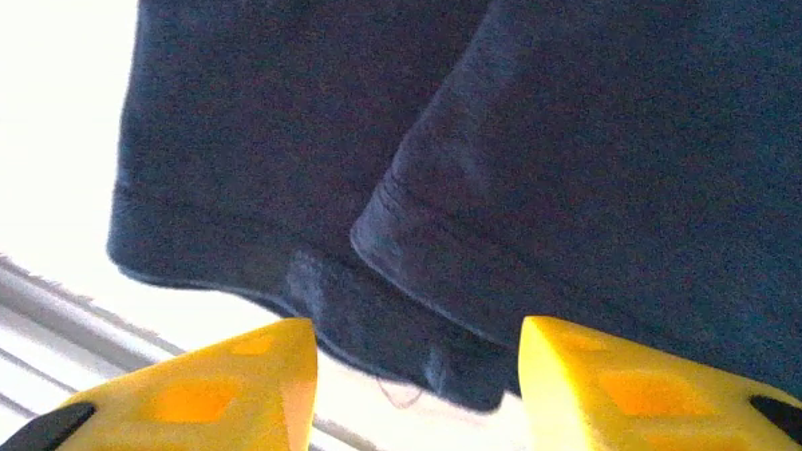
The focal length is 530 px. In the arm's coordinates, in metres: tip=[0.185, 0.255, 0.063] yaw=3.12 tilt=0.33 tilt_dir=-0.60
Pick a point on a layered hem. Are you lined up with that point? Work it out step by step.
Layered hem: pixel (427, 266)
Where the gripper would land: (465, 233)
Error right in the picture ≈ -0.010 m
Error up in the picture ≈ -0.011 m
Picture right, in the arm's axes = (cos(yaw), sin(yaw)) = (cos(3.12), sin(3.12)) = (-1.000, 0.022)
Picture up, in the arm's axes = (-sin(yaw), cos(yaw)) = (-0.022, -1.000)
Move = error right × picture right + error up × picture up = -0.010 × (-1.000, 0.022) + (-0.011) × (-0.022, -1.000) = (0.010, 0.011) m
Target = tip + move = (0.185, 0.255) + (0.010, 0.011) = (0.195, 0.266) m
Distance to move = √(0.010² + 0.011²) = 0.015 m
Lined up (within 0.02 m)? 0.015 < 0.02, so yes
